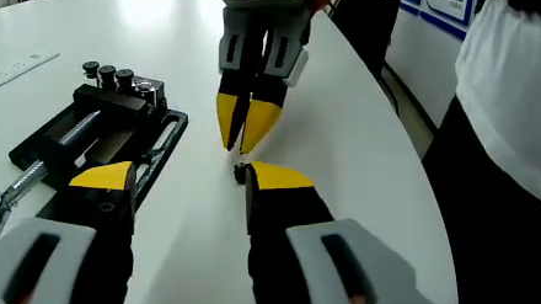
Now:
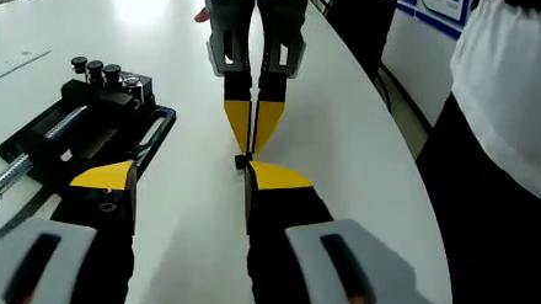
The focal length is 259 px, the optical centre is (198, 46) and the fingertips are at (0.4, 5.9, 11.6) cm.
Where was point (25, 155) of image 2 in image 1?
[39, 162]
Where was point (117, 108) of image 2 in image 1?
[131, 114]
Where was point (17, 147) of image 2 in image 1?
[32, 154]
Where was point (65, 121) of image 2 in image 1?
[79, 126]
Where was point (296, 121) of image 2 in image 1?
[300, 121]
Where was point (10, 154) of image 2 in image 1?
[24, 161]
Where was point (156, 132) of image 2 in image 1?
[169, 136]
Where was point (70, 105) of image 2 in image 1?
[83, 110]
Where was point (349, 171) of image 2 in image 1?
[357, 171]
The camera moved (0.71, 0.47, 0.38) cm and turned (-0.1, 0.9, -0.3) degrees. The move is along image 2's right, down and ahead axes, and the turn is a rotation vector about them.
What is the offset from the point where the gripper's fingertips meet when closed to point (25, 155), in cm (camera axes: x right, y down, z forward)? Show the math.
Same point in image 1: (39, 162)
Lens distortion: too large to triangulate
Estimated depth ≈ 14.7 cm
Right of the camera ≈ -12.8 cm
Down from the camera ≈ 8.1 cm
Offset = (right, down, depth) - fingertips = (-12.8, 8.1, 14.7) - (0.4, 5.9, 11.6) = (-13.2, 2.2, 3.1) cm
Is that point where the fingertips would close? no
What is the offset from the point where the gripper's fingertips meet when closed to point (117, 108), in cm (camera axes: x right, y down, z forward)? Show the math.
Same point in image 1: (131, 114)
Lens distortion: small
With the camera's turn undone = (131, 114) rotated by (0.1, -0.9, 0.3) degrees = (126, 113)
Parallax in x = 126 - 117 = 9 px, too small to triangulate
Estimated depth ≈ 22.1 cm
Right of the camera ≈ -7.3 cm
Down from the camera ≈ 5.7 cm
Offset = (right, down, depth) - fingertips = (-7.3, 5.7, 22.1) - (0.4, 5.9, 11.6) = (-7.7, -0.2, 10.5) cm
Is that point where the fingertips would close? no
